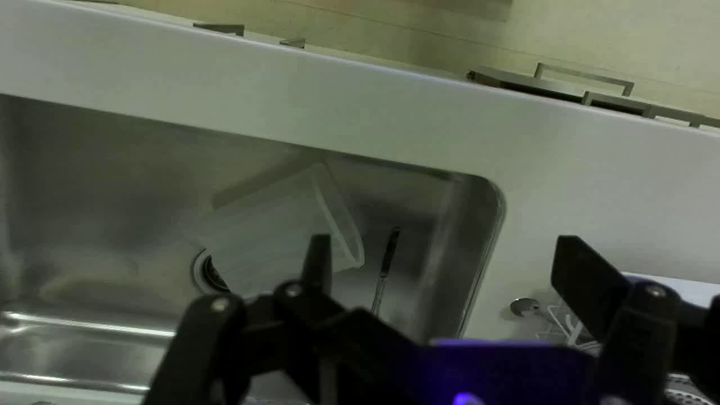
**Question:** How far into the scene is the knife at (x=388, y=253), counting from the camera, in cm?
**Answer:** I'd estimate 70.4 cm.

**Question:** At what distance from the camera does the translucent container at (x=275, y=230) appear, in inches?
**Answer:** Estimated at 23.2 in.

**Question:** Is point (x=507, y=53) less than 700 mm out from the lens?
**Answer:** No

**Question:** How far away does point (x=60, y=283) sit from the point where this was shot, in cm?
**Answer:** Looks like 71.5 cm.

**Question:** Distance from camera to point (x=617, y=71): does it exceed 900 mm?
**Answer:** Yes

